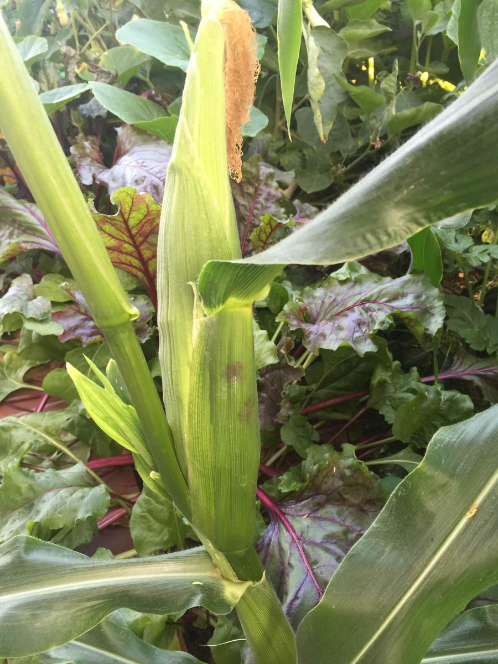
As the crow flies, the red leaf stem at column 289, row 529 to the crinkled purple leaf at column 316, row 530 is 2.0 centimeters.
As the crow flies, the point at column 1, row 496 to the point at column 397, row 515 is 29.3 centimeters.
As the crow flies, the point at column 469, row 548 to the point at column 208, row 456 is 12.0 centimeters.
